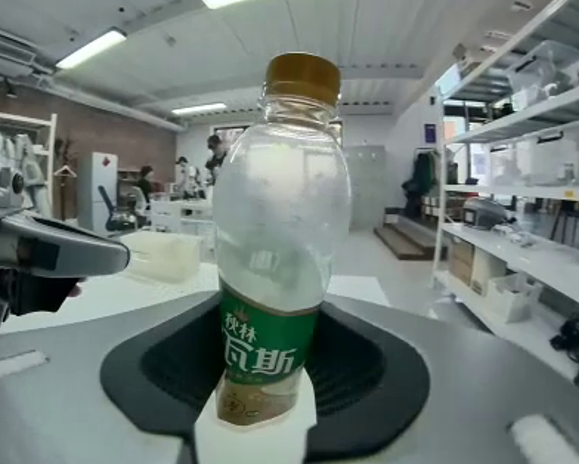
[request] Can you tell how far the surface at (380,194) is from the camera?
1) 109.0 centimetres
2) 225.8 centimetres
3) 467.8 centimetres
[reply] 3
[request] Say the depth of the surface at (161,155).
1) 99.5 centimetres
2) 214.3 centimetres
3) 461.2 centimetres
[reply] 3
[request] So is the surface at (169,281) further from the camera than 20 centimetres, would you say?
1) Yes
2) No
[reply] 1
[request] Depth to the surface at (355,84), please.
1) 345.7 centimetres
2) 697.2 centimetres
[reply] 1
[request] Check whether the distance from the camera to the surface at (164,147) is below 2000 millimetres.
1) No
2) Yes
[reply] 1
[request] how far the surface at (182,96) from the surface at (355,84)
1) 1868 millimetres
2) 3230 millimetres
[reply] 2
